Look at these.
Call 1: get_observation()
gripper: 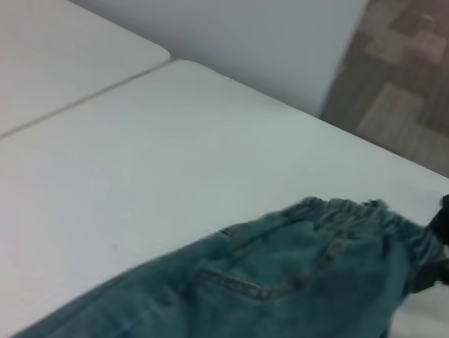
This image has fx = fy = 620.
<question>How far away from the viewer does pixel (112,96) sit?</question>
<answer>Approximately 65.6 cm.</answer>
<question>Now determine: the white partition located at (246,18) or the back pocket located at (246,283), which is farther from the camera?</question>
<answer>The white partition is farther.</answer>
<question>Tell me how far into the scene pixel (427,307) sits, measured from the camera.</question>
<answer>It's about 50.1 cm away.</answer>
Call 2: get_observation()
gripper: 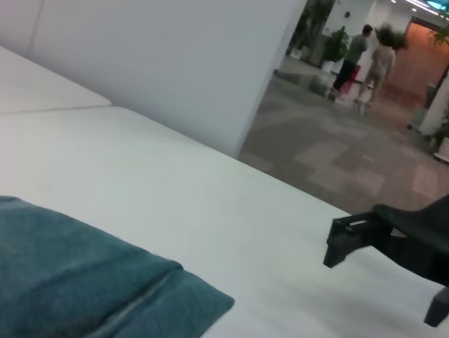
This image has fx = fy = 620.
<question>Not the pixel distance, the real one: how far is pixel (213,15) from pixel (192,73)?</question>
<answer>Close to 8.9 cm.</answer>
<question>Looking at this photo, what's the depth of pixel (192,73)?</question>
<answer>The camera is 93.9 cm from pixel (192,73).</answer>
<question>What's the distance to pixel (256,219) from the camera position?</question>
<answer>It's roughly 68.4 cm from the lens.</answer>
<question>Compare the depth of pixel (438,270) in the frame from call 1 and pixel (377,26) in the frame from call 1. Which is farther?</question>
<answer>Pixel (377,26) in the frame from call 1 is deeper.</answer>
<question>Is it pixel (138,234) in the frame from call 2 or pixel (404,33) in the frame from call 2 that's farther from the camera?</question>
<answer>My answer is pixel (404,33) in the frame from call 2.</answer>
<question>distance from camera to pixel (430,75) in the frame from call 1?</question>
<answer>Maybe 343.4 cm.</answer>
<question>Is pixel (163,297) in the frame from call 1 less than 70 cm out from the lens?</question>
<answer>Yes.</answer>
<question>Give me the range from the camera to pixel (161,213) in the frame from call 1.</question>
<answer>Approximately 50.3 cm.</answer>
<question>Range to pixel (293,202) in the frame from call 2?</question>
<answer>About 79.9 cm.</answer>
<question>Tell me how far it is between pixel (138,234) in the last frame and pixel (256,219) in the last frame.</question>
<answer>That's roughly 19.0 cm.</answer>
